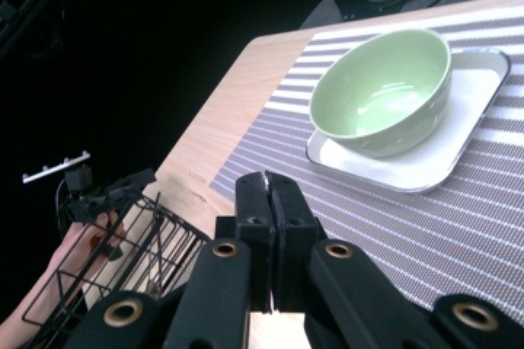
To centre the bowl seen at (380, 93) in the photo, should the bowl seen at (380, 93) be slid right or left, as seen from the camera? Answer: left
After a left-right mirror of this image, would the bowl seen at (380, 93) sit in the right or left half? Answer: left
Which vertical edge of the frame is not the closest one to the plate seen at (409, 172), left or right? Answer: left
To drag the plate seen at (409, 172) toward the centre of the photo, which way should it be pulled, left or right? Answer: left
